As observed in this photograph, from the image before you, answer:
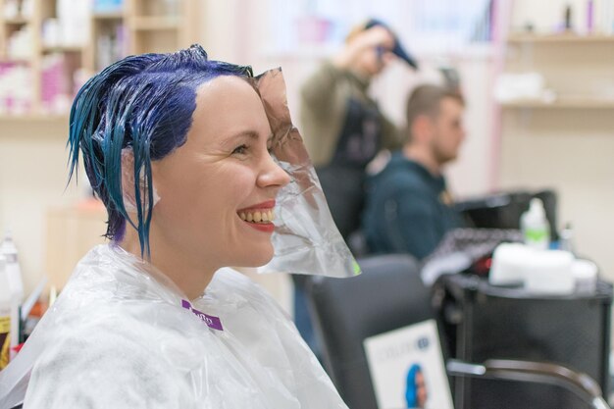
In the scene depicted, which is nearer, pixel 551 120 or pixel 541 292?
pixel 541 292

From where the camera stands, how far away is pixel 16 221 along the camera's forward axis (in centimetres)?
473

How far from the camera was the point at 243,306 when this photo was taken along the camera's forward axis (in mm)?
1098

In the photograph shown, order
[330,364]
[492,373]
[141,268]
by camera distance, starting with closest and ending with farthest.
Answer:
[141,268], [330,364], [492,373]

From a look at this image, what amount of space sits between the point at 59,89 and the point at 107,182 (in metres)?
3.55

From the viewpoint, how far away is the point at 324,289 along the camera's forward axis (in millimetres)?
1756

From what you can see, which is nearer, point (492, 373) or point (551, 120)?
point (492, 373)

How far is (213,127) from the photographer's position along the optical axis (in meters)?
0.94

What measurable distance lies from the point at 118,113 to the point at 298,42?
129 inches

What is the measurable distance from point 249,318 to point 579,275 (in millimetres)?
1481

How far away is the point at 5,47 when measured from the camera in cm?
432

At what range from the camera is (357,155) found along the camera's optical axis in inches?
123

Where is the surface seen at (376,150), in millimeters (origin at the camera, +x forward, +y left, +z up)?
(3232, -285, 223)

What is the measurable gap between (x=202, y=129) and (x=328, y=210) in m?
0.30

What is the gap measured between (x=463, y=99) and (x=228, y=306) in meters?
2.38

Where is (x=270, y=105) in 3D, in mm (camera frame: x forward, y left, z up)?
(1061, 50, 134)

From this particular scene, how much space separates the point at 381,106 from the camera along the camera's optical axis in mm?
3613

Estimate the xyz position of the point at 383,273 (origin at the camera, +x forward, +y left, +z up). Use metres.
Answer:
(1.92, -0.19, -0.17)

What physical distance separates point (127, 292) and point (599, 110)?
346cm

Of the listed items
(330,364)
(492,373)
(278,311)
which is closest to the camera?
(278,311)

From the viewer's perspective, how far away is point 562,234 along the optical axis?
2.62 meters

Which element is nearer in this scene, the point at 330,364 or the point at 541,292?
the point at 330,364

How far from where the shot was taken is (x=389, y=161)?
304 cm
